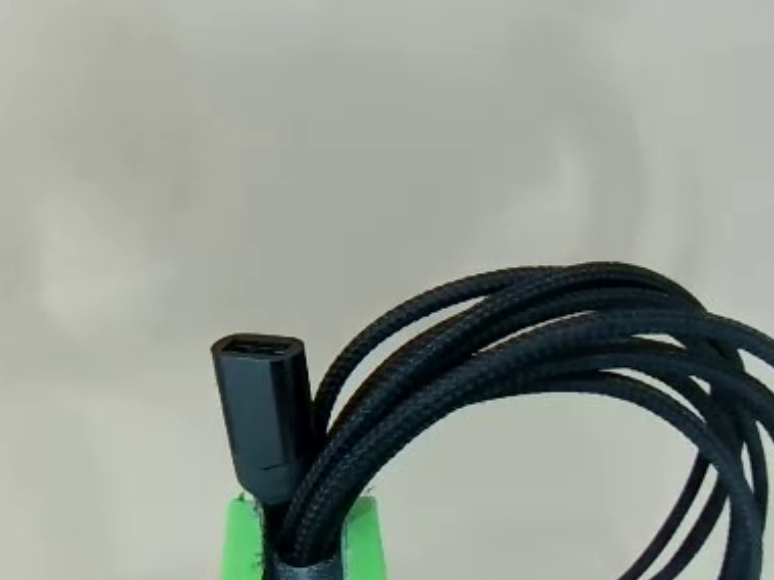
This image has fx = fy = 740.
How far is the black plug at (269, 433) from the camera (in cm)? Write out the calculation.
Real size ≈ 3.2 cm
Edges: (256, 336), (280, 506)
Apparent size = √((280 − 256)² + (506 − 336)²) = 172 px
Distance from the camera = focal length × real size / apparent size = 740 × 3.2 / 172 = 13.8 cm
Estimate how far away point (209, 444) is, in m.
0.320
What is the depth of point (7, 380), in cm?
31.7
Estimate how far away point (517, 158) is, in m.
0.292
